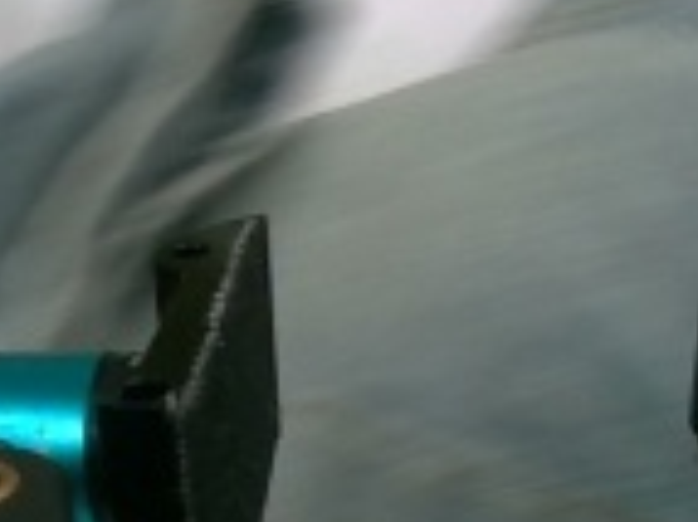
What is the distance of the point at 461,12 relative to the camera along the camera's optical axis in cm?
28.5

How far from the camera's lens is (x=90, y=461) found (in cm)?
8.4

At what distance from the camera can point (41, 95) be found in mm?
282

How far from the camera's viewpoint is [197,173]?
256 mm

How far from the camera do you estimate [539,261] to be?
20.6cm

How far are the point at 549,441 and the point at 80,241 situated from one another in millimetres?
120

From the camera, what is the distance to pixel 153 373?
0.274 feet

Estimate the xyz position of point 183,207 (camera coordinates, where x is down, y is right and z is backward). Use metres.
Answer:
(-0.012, -0.038, -0.248)

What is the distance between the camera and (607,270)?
203mm

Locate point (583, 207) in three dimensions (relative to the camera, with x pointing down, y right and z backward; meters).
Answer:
(-0.010, 0.047, -0.212)

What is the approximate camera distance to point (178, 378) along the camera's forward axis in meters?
0.08

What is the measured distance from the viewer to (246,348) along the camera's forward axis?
100mm

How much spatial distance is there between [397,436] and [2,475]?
0.12 metres

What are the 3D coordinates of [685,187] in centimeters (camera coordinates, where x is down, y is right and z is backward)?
(-1.5, 6.8, -21.4)
